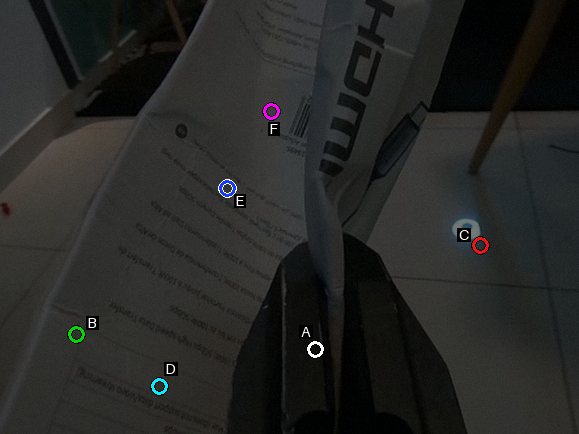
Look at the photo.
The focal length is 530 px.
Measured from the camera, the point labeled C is 1020 mm away.
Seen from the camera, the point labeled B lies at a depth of 98 mm.
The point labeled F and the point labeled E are 26 mm apart.
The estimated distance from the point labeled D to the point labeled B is 19 mm.
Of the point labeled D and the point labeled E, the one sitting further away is the point labeled E.
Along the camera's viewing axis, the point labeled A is 72 mm out.
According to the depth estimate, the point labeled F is 137 mm from the camera.
